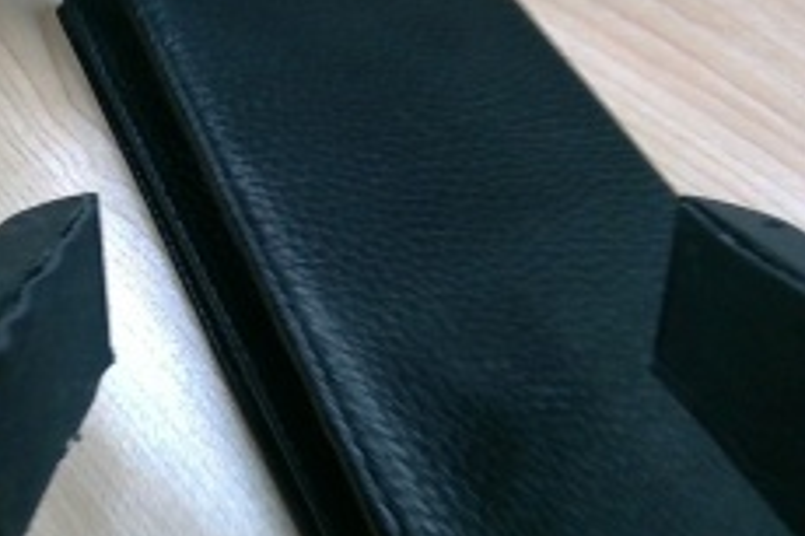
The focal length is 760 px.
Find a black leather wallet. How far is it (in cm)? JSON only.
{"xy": [414, 204], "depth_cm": 13.4}
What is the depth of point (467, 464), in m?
0.110
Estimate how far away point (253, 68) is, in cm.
14.1
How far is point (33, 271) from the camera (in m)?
0.074
